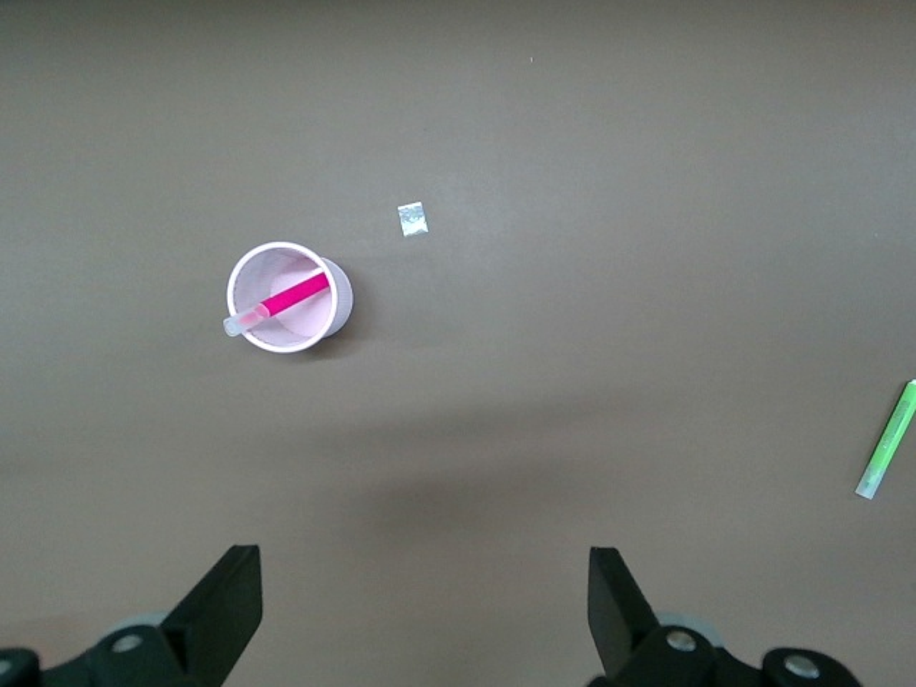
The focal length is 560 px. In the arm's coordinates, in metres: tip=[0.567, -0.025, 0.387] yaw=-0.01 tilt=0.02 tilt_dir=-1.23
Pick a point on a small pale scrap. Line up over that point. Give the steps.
Small pale scrap: at (411, 213)
Where the gripper would land: (449, 368)
Gap right in the picture ~ -0.034 m
Gap up in the picture ~ 0.152 m
Picture right, in the arm's axes = (cos(yaw), sin(yaw)) = (cos(-0.01), sin(-0.01)) = (1.000, -0.010)
Picture up, in the arm's axes = (-sin(yaw), cos(yaw)) = (0.010, 1.000)
Move = gap right * picture right + gap up * picture up = -0.034 * (1.000, -0.010) + 0.152 * (0.010, 1.000) = (-0.032, 0.152) m
Target = tip + move = (0.567, -0.025) + (-0.032, 0.152) = (0.535, 0.127) m
Length of the move = sqrt((-0.032)**2 + 0.152**2) = 0.155 m
Lined up to begin with (within 0.02 m)? 0.155 >= 0.02, so no
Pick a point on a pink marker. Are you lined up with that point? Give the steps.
Pink marker: at (239, 322)
Where the gripper would land: (449, 368)
Gap right in the picture ~ -0.165 m
Gap up in the picture ~ 0.055 m
Picture right, in the arm's axes = (cos(yaw), sin(yaw)) = (cos(-0.01), sin(-0.01)) = (1.000, -0.010)
Picture up, in the arm's axes = (-sin(yaw), cos(yaw)) = (0.010, 1.000)
Move = gap right * picture right + gap up * picture up = -0.165 * (1.000, -0.010) + 0.055 * (0.010, 1.000) = (-0.164, 0.057) m
Target = tip + move = (0.567, -0.025) + (-0.164, 0.057) = (0.403, 0.032) m
Length of the move = sqrt((-0.164)**2 + 0.057**2) = 0.174 m
Lined up (within 0.02 m)? 0.174 >= 0.02, so no
